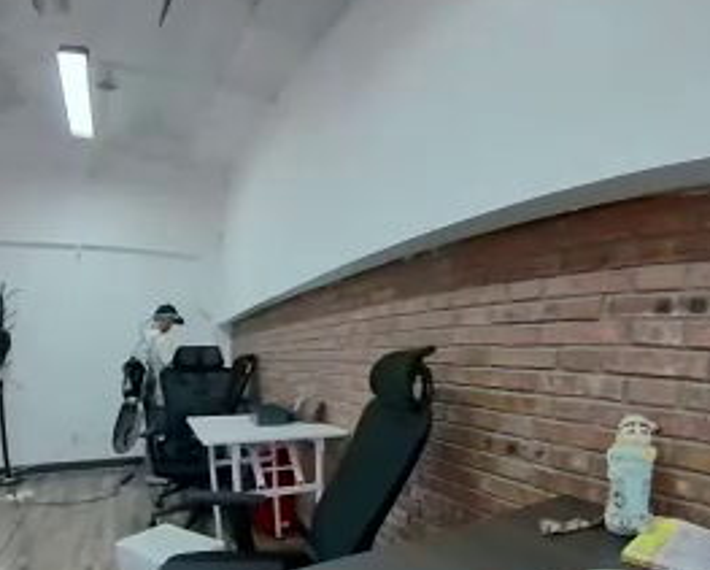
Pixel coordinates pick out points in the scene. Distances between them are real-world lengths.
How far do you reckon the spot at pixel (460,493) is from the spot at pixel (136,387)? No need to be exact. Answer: 3377 mm
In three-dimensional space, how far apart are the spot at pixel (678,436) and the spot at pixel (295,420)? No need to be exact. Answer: 1790 mm
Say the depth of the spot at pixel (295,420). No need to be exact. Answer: 2049 mm
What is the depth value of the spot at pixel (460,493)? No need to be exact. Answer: 1085 mm
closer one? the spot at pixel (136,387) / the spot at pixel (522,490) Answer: the spot at pixel (522,490)
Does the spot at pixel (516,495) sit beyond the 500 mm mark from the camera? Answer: yes
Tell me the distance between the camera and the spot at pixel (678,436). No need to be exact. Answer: 560 mm
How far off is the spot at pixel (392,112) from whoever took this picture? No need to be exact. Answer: 1587 mm
